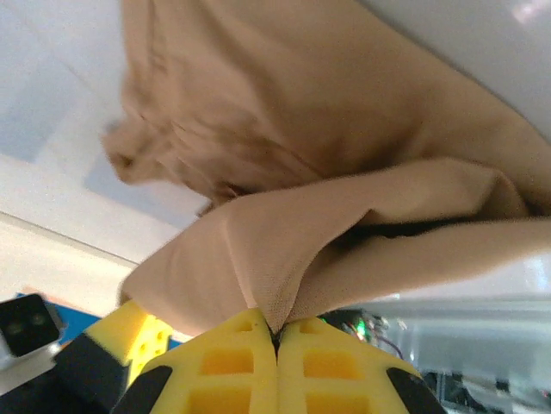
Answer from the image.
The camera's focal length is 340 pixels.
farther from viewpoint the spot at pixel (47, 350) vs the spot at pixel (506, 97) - The spot at pixel (47, 350).
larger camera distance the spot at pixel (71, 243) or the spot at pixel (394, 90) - The spot at pixel (71, 243).
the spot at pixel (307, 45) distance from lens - 13 centimeters.
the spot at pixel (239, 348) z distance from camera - 7 centimeters.
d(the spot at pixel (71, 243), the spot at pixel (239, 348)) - 80 centimeters.
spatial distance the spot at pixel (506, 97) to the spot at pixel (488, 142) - 2 centimeters.
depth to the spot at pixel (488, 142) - 14 centimeters.
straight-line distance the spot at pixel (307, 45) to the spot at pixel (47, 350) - 27 centimeters.
